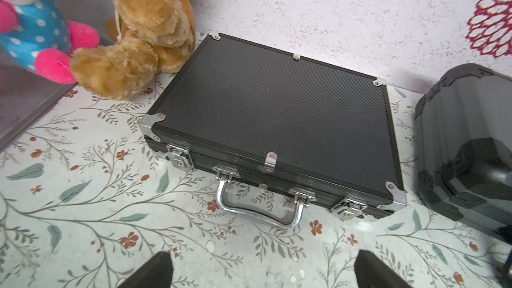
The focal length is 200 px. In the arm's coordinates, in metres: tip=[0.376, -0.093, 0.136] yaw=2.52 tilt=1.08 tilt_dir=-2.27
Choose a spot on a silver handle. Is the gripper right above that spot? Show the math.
Silver handle: at (257, 215)
Spot straight below the gripper: (251, 278)
Offset right in the picture ≈ 0.004 m
Offset up in the picture ≈ 0.057 m
Picture right, in the arm's axes = (cos(yaw), sin(yaw)) = (cos(2.52), sin(2.52)) = (-0.813, 0.582)
Picture up, in the arm's axes = (-sin(yaw), cos(yaw)) = (-0.582, -0.813)
Move = offset right · picture right + offset up · picture up = 0.004 · (-0.813, 0.582) + 0.057 · (-0.582, -0.813) = (-0.036, -0.044) m
Goal = tip + move = (0.376, -0.093) + (-0.036, -0.044) = (0.340, -0.137) m
Length of the move = √((-0.036)² + (-0.044)²) = 0.057 m
Lined up (within 0.02 m)? 0.057 ≥ 0.02, so no
